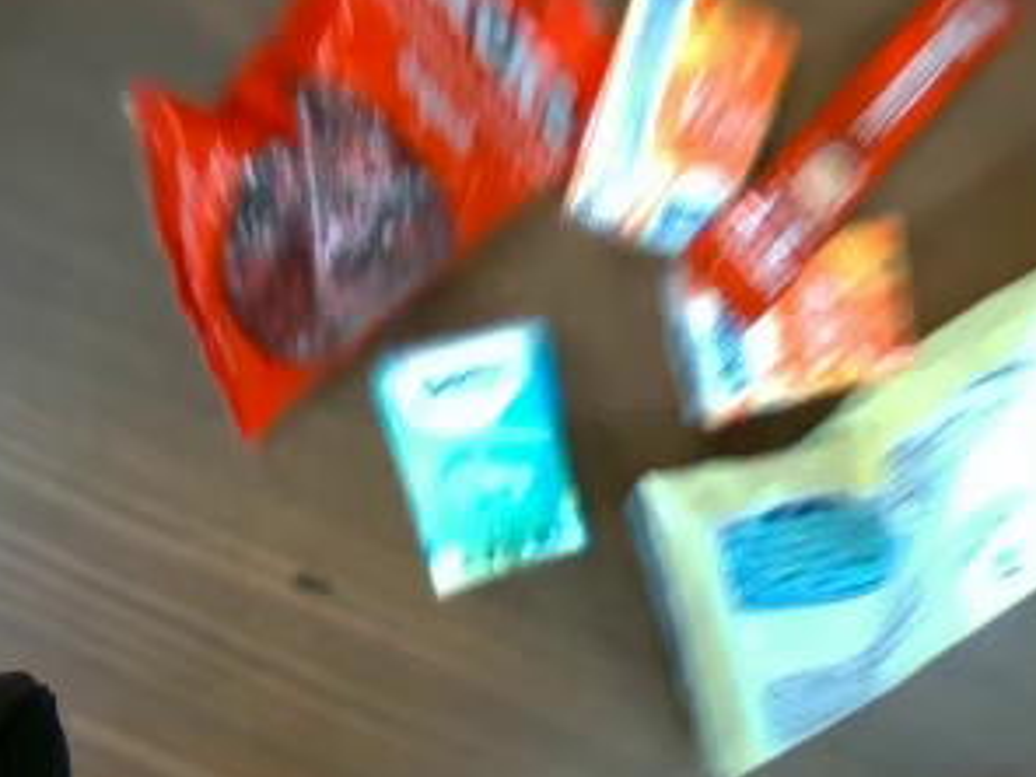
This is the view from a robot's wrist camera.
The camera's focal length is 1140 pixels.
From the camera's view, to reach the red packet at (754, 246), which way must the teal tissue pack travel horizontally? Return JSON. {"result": "right"}
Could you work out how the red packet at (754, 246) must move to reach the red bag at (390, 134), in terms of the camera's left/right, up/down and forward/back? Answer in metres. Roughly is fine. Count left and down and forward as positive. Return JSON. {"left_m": 0.10, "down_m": -0.03, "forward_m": -0.05}
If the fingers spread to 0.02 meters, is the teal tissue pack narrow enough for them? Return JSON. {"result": false}
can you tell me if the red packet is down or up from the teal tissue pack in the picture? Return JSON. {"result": "up"}
